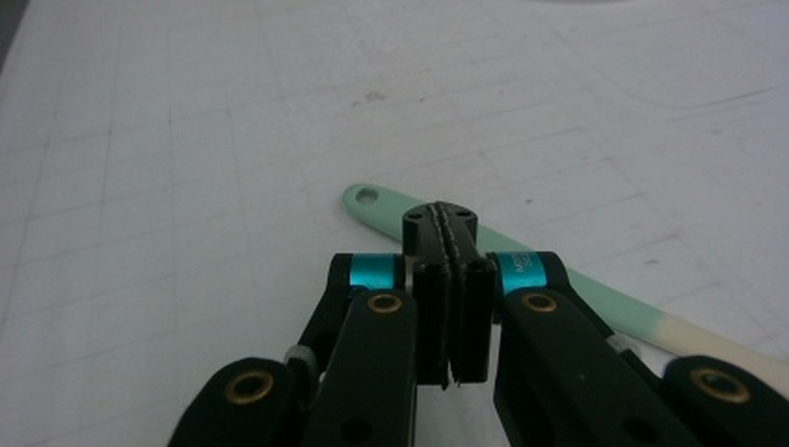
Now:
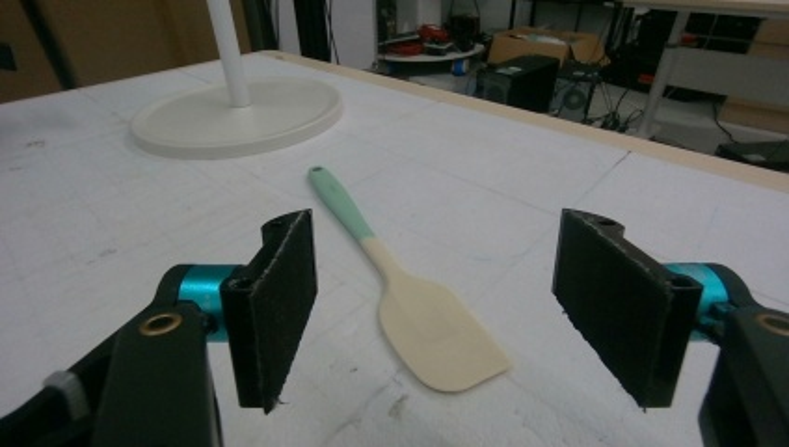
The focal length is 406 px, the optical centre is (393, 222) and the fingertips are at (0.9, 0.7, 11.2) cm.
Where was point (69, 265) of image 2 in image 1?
[334, 99]
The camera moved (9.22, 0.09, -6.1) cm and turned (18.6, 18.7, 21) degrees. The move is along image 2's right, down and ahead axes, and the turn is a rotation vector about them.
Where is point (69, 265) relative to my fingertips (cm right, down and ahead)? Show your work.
Match in image 1: (334, 99)
Lens distortion: small
Without the rotation = (334, 99) rotated by (-18.6, -18.7, -21) degrees = (173, 284)
Parallax in x = 173 - 69 = 104 px
Pixels from centre = 173 - 393 = -220 px
Depth = (focal length * move right - pixels from centre * move ahead) / parallax = (406 * 9.22 - (-220) * (-6.1)) / 104 = (3743.32 - 1342) / 104 = 2401.32 / 104 = 23.1 cm
Right of the camera ~ -18.7 cm
Down from the camera ~ 2.4 cm
From the fingertips = (right, down, depth) - fingertips = (-18.7, 2.4, 23.1) - (0.9, 0.7, 11.2) = (-19.6, 1.7, 11.9) cm
If I closed now, would that point be between the fingertips? no
